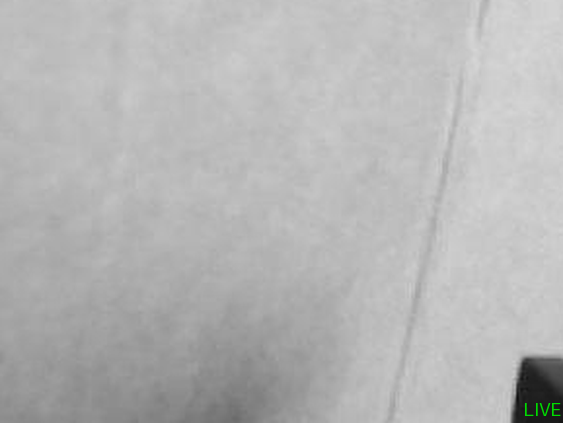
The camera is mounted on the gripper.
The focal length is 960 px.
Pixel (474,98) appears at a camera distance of 16 cm.
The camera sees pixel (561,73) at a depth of 17 cm.
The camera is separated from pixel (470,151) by 17 cm.
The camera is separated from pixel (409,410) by 18 cm.
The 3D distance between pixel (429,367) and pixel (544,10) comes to 7 cm.
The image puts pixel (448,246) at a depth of 17 cm.
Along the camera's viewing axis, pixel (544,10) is 17 cm out.
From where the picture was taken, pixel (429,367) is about 18 cm away.
